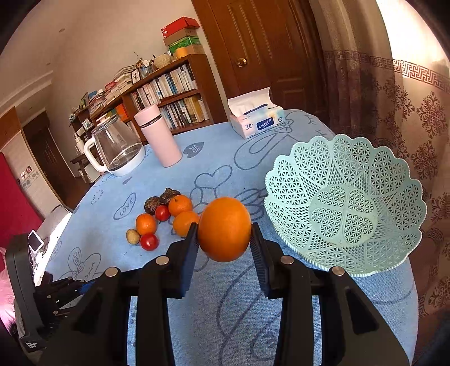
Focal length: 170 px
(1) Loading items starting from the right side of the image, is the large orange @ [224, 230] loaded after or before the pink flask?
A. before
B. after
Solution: A. before
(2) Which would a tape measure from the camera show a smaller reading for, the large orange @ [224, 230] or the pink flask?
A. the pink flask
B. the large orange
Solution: B. the large orange
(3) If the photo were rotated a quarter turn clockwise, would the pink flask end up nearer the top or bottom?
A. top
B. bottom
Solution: A. top
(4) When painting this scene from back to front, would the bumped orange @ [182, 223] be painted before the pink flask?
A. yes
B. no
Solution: B. no
